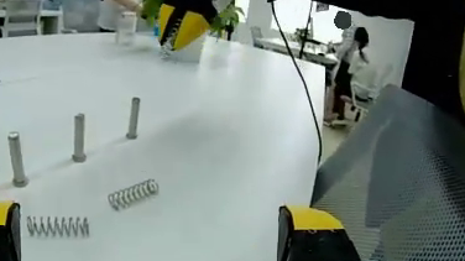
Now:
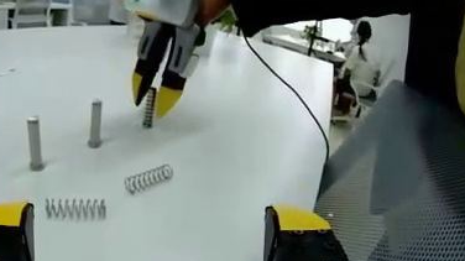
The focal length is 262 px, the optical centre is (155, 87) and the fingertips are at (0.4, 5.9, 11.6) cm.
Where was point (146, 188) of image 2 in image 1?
[131, 204]
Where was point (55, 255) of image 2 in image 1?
out of view
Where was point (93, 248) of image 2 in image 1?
out of view
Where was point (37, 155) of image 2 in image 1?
[20, 171]
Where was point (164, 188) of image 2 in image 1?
[150, 204]
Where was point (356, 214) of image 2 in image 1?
[352, 223]
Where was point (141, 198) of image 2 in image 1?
[126, 214]
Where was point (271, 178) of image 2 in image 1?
[263, 187]
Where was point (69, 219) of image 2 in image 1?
[52, 237]
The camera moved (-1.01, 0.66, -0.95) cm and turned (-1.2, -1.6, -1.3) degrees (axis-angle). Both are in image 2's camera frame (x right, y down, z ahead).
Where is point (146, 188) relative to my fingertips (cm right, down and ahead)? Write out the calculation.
In image 1: (131, 204)
Lens distortion: too large to triangulate
Estimated depth ≈ 24.9 cm
Right of the camera ≈ -0.9 cm
Down from the camera ≈ 10.1 cm
From the fingertips = (right, down, depth) - fingertips = (-0.9, 10.1, 24.9) - (0.4, 5.9, 11.6) = (-1.3, 4.2, 13.3) cm
Between the fingers? no
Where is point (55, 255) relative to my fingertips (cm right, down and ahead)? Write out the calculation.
In image 1: out of view, so can't triangulate
Estimated depth ≈ 15.4 cm
Right of the camera ≈ -7.4 cm
Down from the camera ≈ 12.4 cm
From the fingertips = (right, down, depth) - fingertips = (-7.4, 12.4, 15.4) - (0.4, 5.9, 11.6) = (-7.8, 6.5, 3.8) cm
Between the fingers? no
